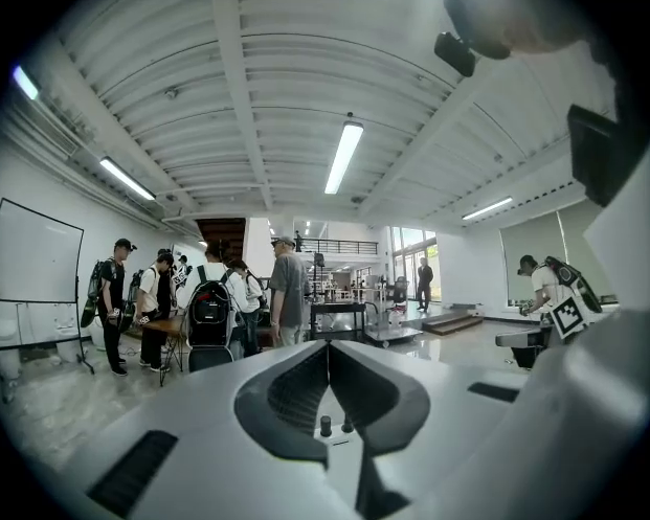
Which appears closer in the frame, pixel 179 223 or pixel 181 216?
pixel 181 216

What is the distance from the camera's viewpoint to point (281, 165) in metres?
2.06

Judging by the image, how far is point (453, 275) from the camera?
4326 mm

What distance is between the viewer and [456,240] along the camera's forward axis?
13.788ft

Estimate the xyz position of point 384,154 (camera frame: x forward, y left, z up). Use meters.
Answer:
(1.807, -0.799, 1.414)

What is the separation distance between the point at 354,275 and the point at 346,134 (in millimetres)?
4448

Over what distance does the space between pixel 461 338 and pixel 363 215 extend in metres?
3.34

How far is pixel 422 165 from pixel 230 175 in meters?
2.94

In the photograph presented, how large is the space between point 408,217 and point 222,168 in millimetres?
4043

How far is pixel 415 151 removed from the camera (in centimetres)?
149.9

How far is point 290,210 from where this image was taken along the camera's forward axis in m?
3.14

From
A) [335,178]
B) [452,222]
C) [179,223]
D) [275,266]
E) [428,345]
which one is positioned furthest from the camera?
[452,222]

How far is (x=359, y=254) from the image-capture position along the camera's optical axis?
16.035 ft

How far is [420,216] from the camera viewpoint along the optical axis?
3.57m

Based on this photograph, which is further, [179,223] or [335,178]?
[179,223]

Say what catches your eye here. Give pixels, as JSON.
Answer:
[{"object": "knobs", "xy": [325, 425]}]

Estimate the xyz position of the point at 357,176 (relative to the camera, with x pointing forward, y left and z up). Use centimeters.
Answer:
(231.5, -51.9, 133.8)

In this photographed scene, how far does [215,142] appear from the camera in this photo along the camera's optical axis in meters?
1.44
